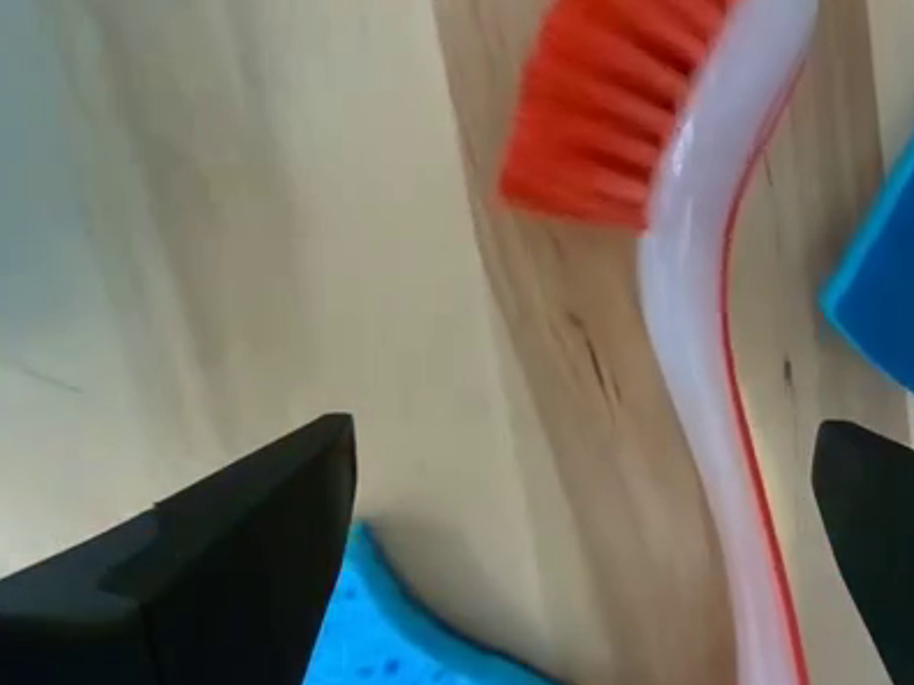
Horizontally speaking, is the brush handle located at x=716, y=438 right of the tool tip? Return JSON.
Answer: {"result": true}
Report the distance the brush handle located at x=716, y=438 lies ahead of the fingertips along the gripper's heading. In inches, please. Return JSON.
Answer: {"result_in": 1.7}
